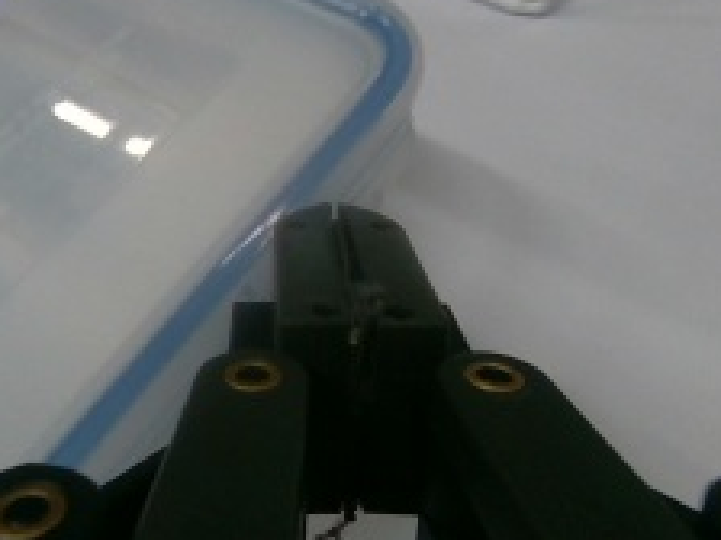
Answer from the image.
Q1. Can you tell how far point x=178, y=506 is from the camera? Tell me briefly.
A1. 5.6 centimetres.

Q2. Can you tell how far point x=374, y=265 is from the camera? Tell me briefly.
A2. 9.4 centimetres.

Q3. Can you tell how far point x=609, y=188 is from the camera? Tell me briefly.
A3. 19.3 centimetres.

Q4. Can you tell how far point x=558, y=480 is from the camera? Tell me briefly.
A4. 6.2 centimetres.

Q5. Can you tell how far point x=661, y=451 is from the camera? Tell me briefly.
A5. 16.0 centimetres.

